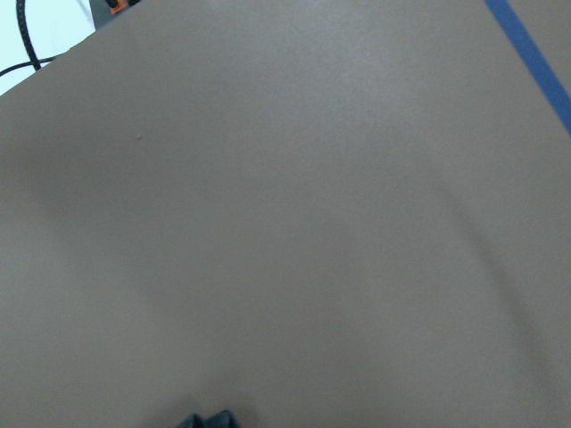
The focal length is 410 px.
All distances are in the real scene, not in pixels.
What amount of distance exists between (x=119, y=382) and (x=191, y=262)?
3.27 inches

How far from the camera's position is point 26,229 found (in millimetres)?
263

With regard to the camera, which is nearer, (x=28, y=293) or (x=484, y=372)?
(x=484, y=372)

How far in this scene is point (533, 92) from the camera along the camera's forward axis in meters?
0.221

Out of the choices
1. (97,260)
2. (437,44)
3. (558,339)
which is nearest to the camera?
(558,339)

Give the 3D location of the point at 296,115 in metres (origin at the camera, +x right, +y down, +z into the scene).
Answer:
(0.006, -0.057, 0.243)

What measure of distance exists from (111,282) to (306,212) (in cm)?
12.5

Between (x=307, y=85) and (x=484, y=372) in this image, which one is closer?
(x=484, y=372)

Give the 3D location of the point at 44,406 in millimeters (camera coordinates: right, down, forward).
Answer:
(-149, 119, 252)

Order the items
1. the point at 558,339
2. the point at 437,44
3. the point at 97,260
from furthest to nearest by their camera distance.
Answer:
the point at 97,260, the point at 437,44, the point at 558,339

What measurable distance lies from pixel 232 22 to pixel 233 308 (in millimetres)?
173

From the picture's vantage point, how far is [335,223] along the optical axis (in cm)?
23.2

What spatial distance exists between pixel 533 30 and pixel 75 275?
0.982 ft

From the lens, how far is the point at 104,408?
0.804 ft

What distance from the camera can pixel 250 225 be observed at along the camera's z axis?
24.0cm

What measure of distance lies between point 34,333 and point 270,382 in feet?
0.499

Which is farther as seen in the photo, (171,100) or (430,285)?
(171,100)

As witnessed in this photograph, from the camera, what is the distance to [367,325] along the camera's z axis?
22.3 cm

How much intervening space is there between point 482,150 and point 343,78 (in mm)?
87

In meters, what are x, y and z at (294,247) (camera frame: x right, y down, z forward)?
(0.005, 0.020, 0.234)

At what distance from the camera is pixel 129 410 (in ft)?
0.795

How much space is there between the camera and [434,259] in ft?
0.727

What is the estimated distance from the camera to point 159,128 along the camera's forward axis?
257 mm
